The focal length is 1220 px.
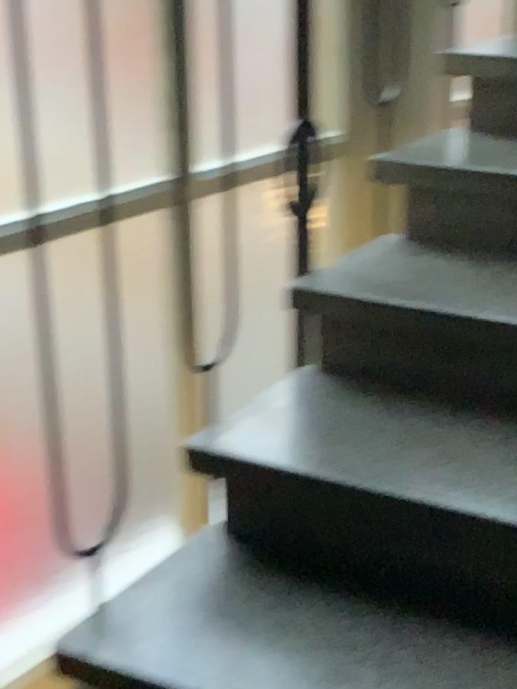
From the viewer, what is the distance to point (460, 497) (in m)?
1.61

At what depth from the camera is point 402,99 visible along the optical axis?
2665 mm

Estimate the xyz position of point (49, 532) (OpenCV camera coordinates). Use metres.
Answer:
(-0.43, 0.39, 2.54)

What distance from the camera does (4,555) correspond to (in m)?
2.44

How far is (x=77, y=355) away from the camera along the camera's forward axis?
2.49 metres

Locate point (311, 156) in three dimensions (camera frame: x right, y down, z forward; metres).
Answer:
(0.10, -0.35, 2.26)

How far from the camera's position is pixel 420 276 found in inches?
80.2

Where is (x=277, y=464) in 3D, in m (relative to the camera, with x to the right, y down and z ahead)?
(0.03, 0.17, 1.71)

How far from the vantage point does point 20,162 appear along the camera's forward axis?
214cm

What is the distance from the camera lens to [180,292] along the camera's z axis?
2494 mm

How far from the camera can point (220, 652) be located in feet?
5.12

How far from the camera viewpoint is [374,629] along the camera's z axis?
1.61m
